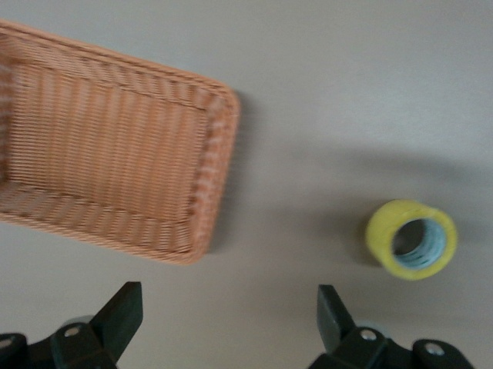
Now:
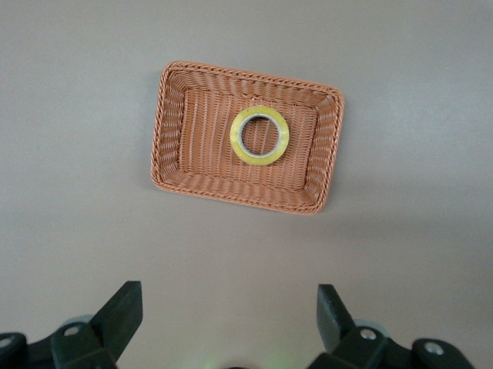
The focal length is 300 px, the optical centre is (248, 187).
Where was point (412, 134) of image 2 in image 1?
[342, 159]
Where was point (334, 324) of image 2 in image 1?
on the gripper
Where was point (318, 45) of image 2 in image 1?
[218, 18]
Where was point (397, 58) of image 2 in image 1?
[330, 50]
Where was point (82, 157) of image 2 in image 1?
out of view
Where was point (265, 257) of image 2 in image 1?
hidden
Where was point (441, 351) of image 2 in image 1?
on the gripper
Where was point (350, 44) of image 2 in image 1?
[265, 23]
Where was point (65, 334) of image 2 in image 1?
on the gripper
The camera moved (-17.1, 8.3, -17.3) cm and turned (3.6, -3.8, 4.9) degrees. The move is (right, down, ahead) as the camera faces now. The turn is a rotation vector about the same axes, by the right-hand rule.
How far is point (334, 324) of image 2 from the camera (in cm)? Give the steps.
Same point in image 1: it moves with the camera, so can't triangulate
Estimated depth ~ 11.8 cm
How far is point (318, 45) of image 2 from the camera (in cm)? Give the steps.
Same point in image 1: (218, 18)
Lens distortion: small
Corrected for the turn = (218, 18) rotated by (-3.6, 3.8, -4.9) degrees = (226, 45)
Shift in x = 226 - 318 = -92 px
Pixels from centre = 226 - 248 = -22 px
Depth = (focal length * move right - pixels from centre * move ahead) / shift = (300 * (-17.1) - (-22) * (-17.3)) / (-92) = (-5130 - 380.6) / (-92) = -5510.6 / (-92) = 59.9 cm
